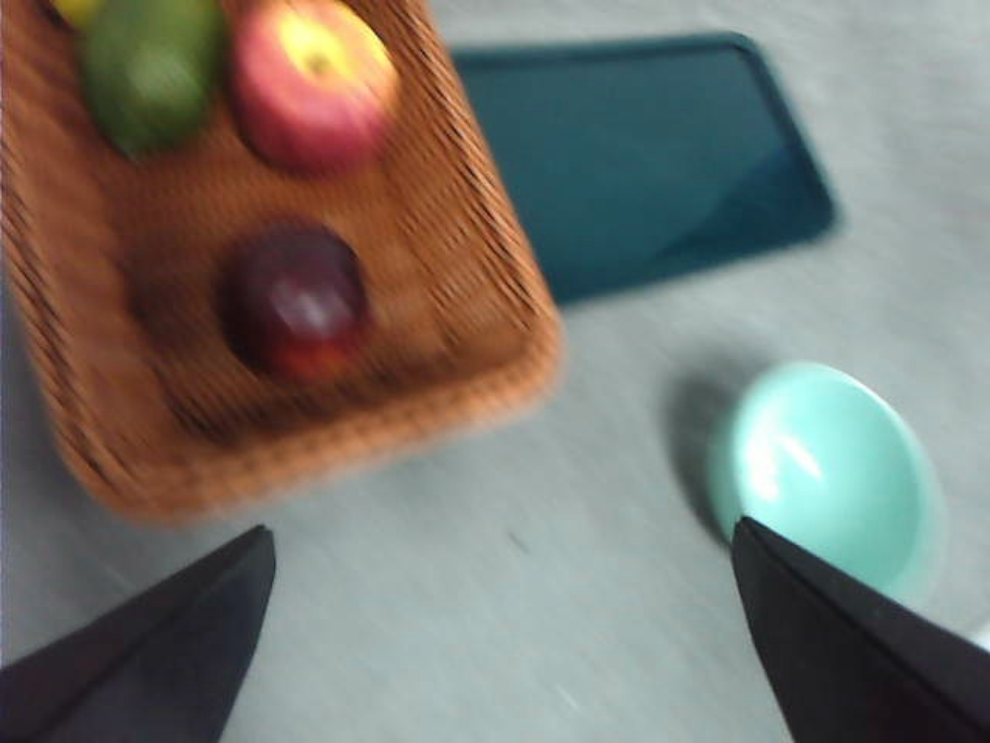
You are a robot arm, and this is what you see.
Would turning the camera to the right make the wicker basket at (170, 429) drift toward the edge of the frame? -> Yes.
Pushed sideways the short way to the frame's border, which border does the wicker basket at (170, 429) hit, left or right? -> Left.
